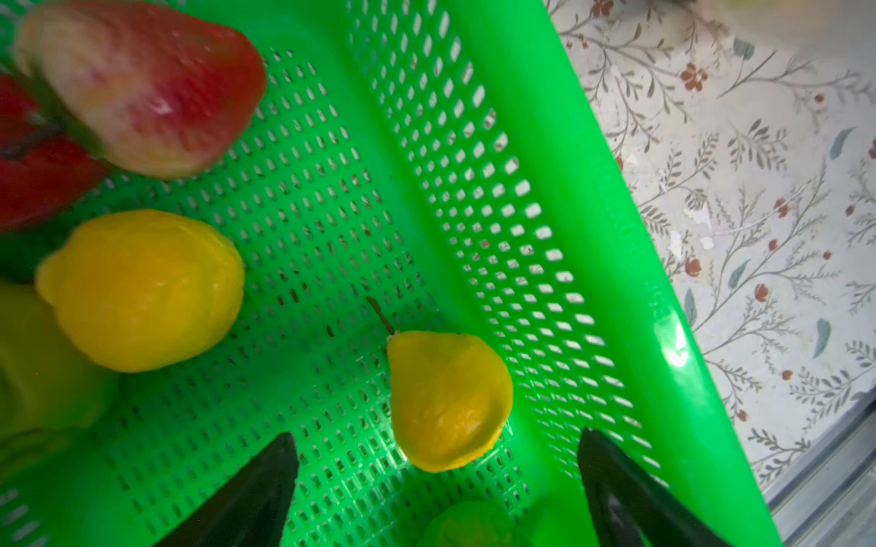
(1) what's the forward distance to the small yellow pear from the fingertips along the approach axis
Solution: 0.9in.
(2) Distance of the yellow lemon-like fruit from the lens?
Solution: 3.9in.
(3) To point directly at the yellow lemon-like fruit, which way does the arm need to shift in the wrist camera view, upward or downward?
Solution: Up.
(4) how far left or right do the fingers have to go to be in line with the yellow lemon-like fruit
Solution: Left by 3.7in.
